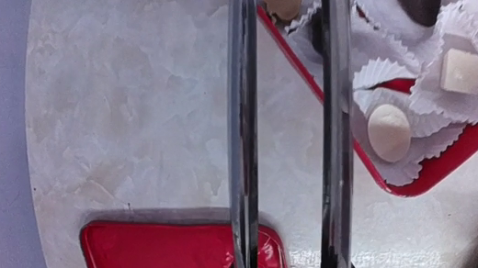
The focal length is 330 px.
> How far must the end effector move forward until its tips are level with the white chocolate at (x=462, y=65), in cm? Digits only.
12.1
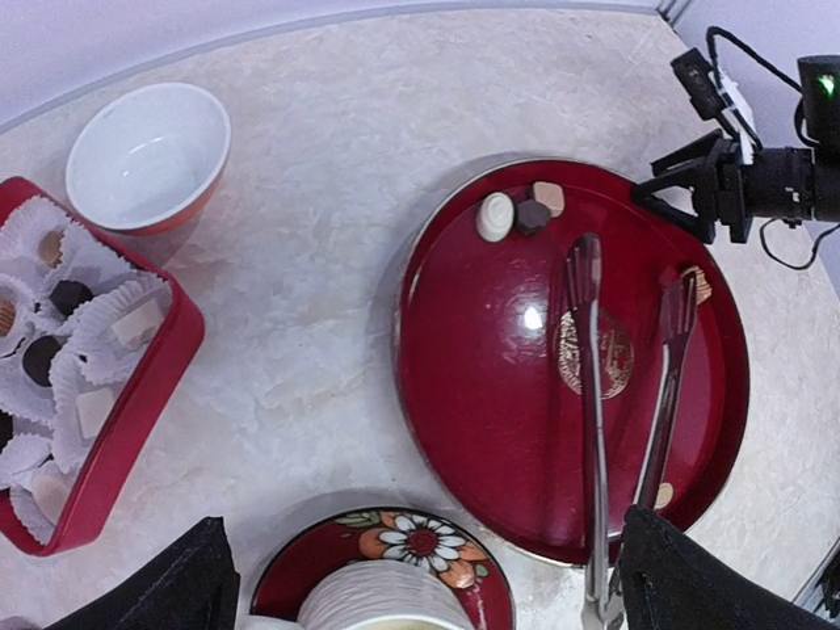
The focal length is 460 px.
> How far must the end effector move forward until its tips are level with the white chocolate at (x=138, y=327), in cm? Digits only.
15.7
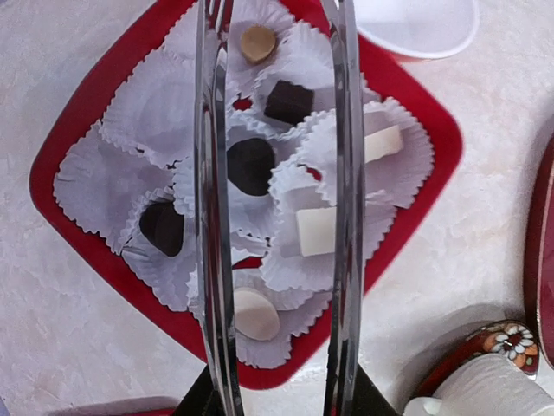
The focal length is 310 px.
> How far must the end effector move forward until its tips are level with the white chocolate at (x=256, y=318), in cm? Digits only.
6.8
